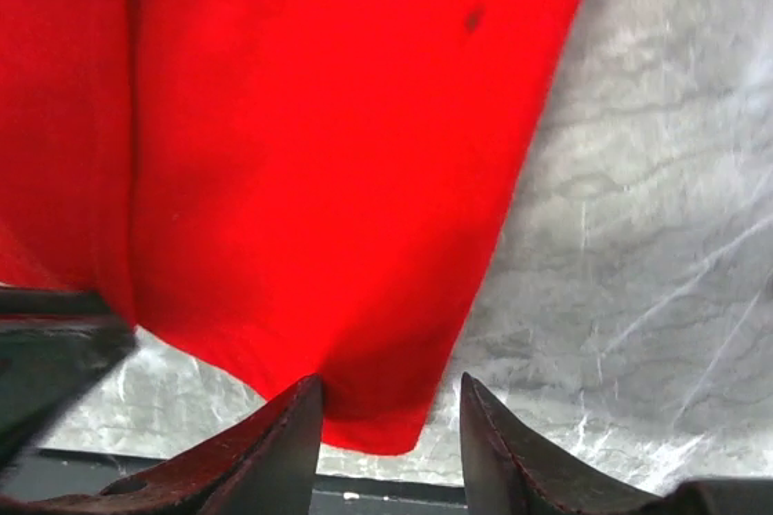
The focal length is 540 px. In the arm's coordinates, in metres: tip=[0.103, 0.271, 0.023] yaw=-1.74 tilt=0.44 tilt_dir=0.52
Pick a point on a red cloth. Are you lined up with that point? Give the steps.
Red cloth: at (276, 177)
Going straight down, the gripper lands at: (399, 374)
Offset right in the image ≈ -0.032 m
Offset up in the image ≈ 0.053 m
Image right, in the arm's axes = (cos(yaw), sin(yaw)) = (cos(-1.74), sin(-1.74)) = (-0.168, -0.986)
Image up, in the arm's axes = (-sin(yaw), cos(yaw)) = (0.986, -0.168)
Move = offset right × image right + offset up × image up = -0.032 × (-0.168, -0.986) + 0.053 × (0.986, -0.168) = (0.058, 0.023) m
Goal = tip + move = (0.103, 0.271) + (0.058, 0.023) = (0.161, 0.294) m
Distance to move = √(0.058² + 0.023²) = 0.062 m
Lined up (within 0.02 m)? 0.062 ≥ 0.02, so no
